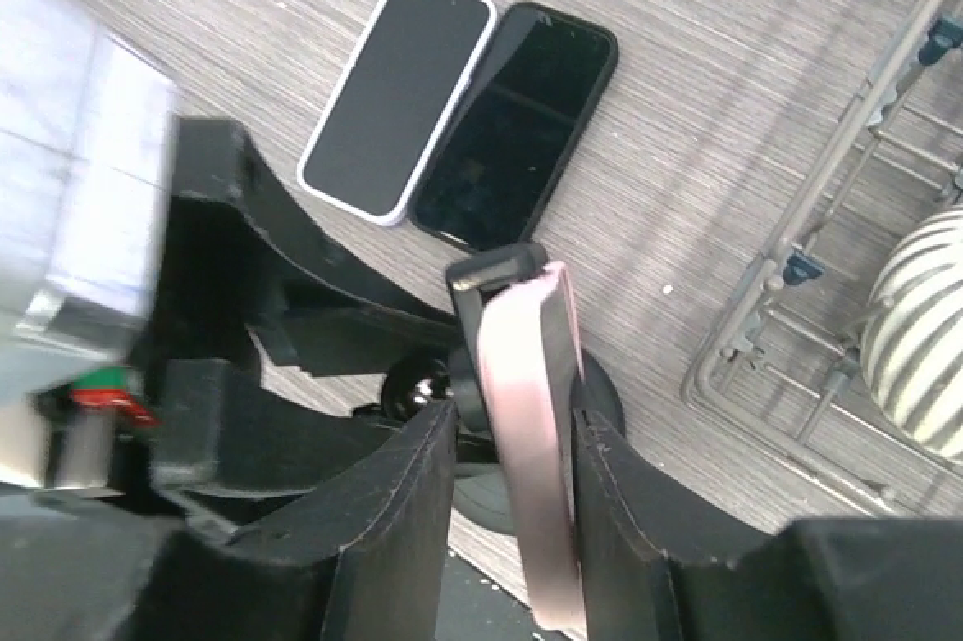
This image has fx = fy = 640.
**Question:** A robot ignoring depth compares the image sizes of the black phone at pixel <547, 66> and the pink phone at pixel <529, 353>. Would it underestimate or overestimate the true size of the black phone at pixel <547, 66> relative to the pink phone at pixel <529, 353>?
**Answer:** Underestimate

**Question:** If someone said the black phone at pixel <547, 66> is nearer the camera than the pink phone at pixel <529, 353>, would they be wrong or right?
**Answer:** Wrong

